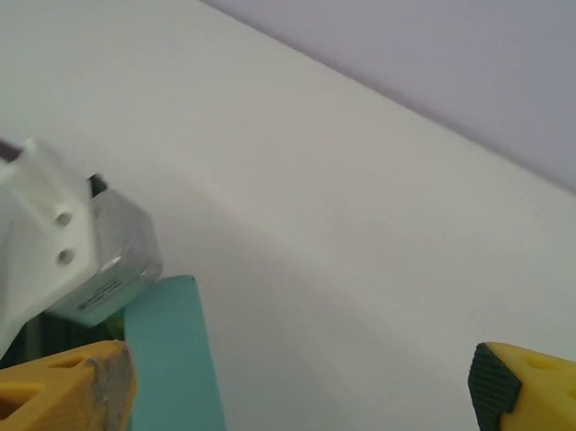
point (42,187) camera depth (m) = 0.175
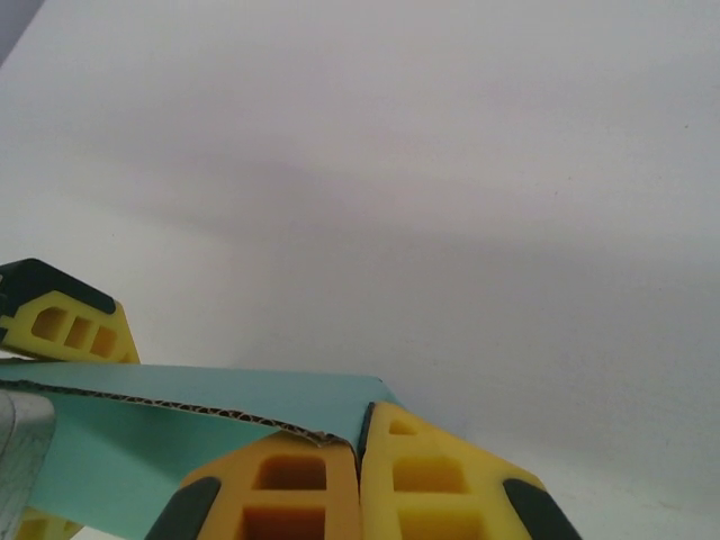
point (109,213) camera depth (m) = 0.356
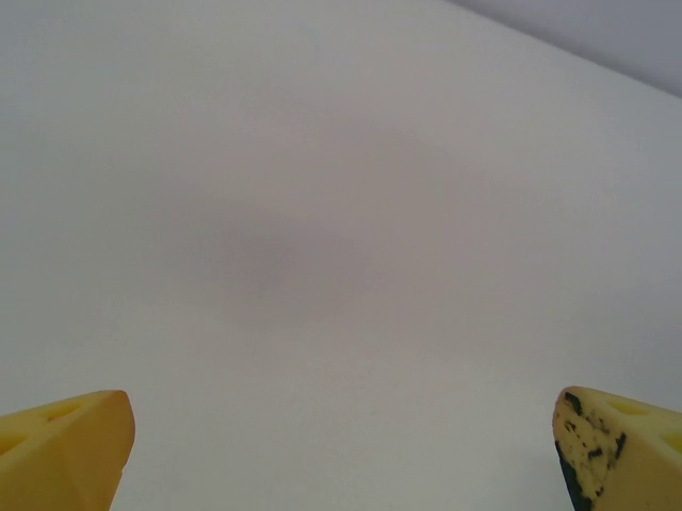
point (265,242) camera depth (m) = 0.277
